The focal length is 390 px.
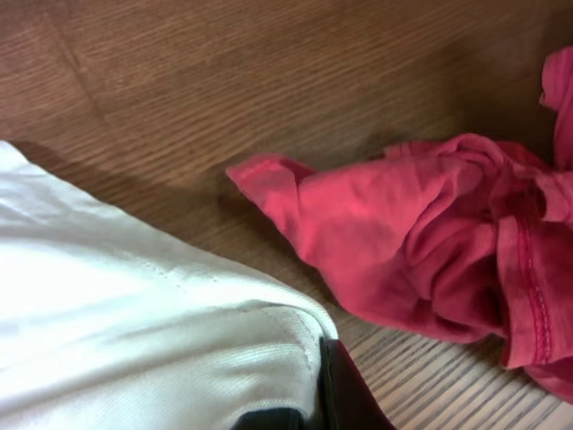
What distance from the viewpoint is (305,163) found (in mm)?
212

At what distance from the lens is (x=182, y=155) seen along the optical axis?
7.88 inches

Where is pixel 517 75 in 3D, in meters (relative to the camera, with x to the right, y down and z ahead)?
(0.156, -0.094, 0.247)

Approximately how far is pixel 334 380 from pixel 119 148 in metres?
0.166

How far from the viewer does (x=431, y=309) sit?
19.2cm

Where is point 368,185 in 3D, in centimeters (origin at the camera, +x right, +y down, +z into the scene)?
(3.8, -1.4, 17.7)

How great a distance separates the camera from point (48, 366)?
0.161m

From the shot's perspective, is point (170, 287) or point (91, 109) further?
point (91, 109)

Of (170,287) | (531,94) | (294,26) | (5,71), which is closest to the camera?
(170,287)

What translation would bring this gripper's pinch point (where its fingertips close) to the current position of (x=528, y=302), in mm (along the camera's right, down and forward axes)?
(89, 1, 52)

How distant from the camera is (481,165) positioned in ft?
0.605

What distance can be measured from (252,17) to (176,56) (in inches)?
1.90

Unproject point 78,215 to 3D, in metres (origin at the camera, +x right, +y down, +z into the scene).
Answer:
(-0.091, 0.000, 0.178)

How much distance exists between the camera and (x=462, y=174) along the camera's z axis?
0.180 meters

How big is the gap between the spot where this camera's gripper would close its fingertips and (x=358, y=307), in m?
0.107

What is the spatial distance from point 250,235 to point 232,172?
0.034m

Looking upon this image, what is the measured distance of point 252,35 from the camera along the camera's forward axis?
21.5cm

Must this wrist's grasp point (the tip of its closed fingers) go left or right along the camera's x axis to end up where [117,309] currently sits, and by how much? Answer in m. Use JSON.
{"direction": "left", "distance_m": 0.077}

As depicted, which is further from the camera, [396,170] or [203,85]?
[203,85]

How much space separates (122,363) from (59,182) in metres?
0.088

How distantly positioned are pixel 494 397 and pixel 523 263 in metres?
0.106

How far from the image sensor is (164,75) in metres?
0.203

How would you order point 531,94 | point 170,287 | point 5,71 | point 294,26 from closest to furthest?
point 170,287 < point 5,71 < point 294,26 < point 531,94

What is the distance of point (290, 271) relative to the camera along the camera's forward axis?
204 millimetres

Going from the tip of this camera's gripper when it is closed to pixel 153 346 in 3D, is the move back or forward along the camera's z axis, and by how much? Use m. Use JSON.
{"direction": "forward", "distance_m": 0.069}

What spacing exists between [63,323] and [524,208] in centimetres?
20.4
